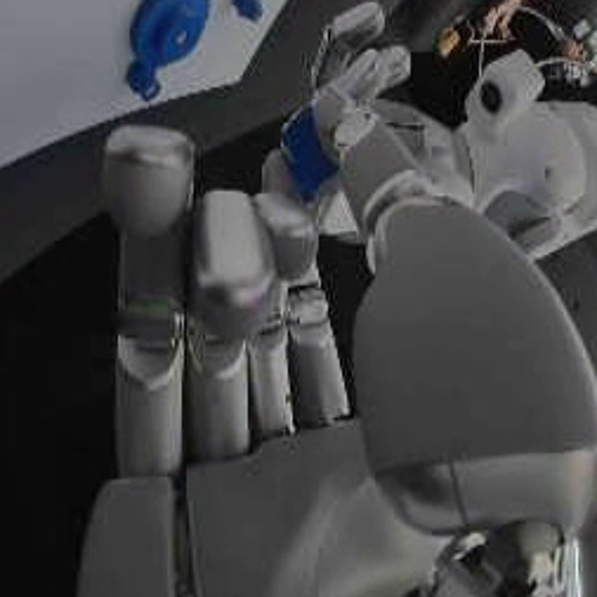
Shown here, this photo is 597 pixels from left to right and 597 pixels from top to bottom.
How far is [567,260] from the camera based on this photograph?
1.862 meters

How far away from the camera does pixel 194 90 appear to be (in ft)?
0.926

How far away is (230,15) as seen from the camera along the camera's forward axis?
225 mm

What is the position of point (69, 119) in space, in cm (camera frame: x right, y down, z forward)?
(-16.1, -9.0, 17.4)

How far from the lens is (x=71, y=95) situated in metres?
0.161

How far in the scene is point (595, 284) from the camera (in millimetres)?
1562

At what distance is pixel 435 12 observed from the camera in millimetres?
1078

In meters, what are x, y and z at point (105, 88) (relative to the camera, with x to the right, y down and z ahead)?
(-0.140, -0.110, 0.182)

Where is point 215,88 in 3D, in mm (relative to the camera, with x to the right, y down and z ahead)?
(-99, -185, 321)

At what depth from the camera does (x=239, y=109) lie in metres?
0.424

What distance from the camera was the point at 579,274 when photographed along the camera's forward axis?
1721 mm

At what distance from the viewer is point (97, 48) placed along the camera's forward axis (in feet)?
0.493

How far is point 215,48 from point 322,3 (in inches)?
6.97
